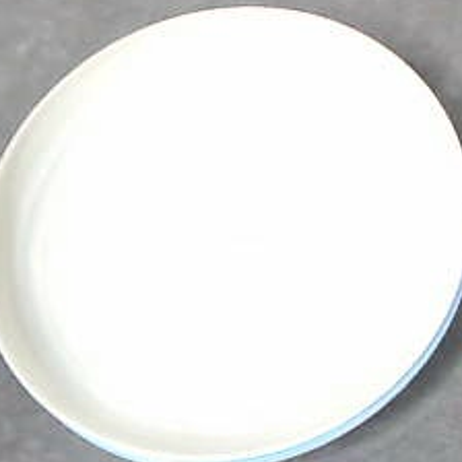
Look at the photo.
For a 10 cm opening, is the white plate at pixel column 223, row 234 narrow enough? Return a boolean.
False

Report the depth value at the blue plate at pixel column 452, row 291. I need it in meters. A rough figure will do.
Approximately 0.35 m.

